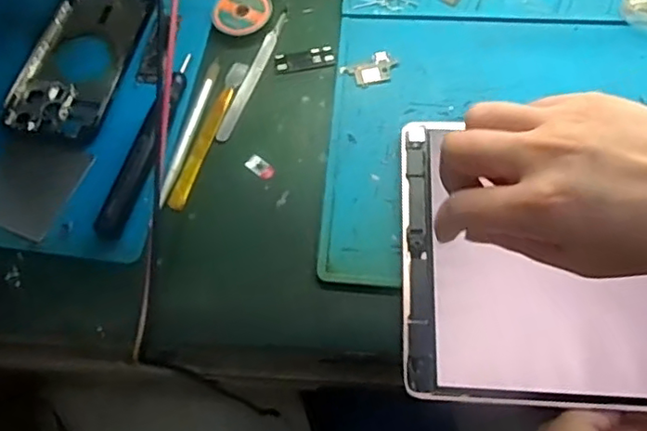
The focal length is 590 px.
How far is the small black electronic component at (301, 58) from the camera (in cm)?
43.8
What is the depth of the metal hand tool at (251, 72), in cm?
43.5
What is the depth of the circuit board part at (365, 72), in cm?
42.5
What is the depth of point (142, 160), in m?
0.391
